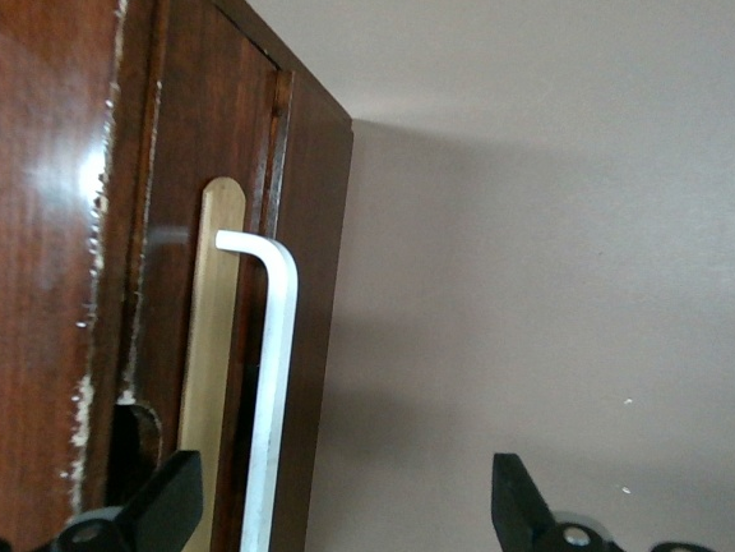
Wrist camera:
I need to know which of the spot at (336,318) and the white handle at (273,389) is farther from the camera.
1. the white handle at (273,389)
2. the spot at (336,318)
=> 2
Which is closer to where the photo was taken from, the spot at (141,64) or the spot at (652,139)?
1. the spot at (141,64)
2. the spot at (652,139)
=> 1
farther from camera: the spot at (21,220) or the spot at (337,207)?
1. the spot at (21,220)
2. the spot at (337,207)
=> 2
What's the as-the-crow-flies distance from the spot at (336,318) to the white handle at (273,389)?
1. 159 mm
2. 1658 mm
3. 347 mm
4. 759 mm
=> 1
